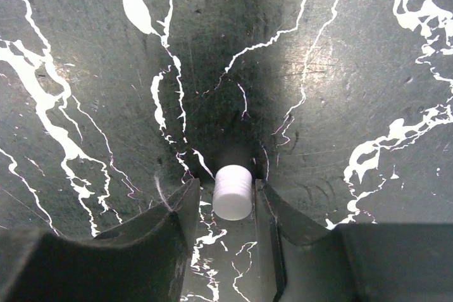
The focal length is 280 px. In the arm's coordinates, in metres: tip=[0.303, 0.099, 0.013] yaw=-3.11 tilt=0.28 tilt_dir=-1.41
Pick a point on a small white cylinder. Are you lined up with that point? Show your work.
Small white cylinder: at (231, 200)
Going straight down, the gripper lands at: (225, 185)
Gap right in the image ≈ 0.004 m
Gap up in the image ≈ 0.005 m (as if seen from straight overhead; perspective puts the point's pixel below the landing spot)
Image right, in the arm's axes = (cos(yaw), sin(yaw)) = (cos(-3.11), sin(-3.11)) = (-1.000, -0.032)
Image up, in the arm's axes = (-sin(yaw), cos(yaw)) = (0.032, -1.000)
Move = gap right × image right + gap up × image up = 0.004 × (-1.000, -0.032) + 0.005 × (0.032, -1.000) = (-0.004, -0.005) m
New position = tip + move = (0.303, 0.099) + (-0.004, -0.005) = (0.299, 0.094) m
Length of the move = √((-0.004)² + (-0.005)²) = 0.006 m
Lined up (within 0.02 m)? 0.006 < 0.02, so yes
